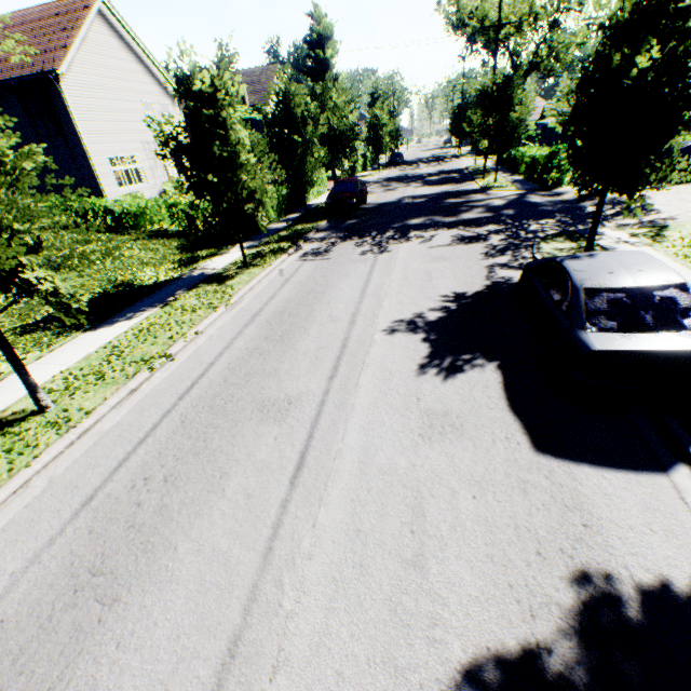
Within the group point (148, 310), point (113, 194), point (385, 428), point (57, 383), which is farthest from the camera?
point (113, 194)

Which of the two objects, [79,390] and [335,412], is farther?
[79,390]

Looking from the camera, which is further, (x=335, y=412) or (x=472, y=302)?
(x=472, y=302)

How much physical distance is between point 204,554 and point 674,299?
6.84m

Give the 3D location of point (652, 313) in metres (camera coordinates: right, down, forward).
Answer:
(4.19, -0.43, 4.71)

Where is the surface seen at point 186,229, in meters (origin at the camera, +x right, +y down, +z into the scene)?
(-8.54, -6.23, 18.53)

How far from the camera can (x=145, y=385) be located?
6.89 meters

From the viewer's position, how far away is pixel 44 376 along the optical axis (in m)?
7.38

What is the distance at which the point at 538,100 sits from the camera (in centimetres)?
7612

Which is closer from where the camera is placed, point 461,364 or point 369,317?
point 461,364

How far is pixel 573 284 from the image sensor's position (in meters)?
5.47

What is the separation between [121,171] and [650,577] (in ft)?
98.8

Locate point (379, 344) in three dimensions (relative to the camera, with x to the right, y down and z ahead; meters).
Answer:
(0.72, -0.01, 7.34)

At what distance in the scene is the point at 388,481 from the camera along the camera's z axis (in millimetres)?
4434

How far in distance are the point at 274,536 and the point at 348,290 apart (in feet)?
23.9

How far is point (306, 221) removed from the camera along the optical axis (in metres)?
19.0

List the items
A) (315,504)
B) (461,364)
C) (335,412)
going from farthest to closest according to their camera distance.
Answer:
(461,364) > (335,412) > (315,504)

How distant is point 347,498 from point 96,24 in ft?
102

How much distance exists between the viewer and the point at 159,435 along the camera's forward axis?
18.3ft

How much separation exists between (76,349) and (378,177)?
3489cm

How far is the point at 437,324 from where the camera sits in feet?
25.8

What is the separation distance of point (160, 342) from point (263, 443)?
460cm

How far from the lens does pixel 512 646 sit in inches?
115
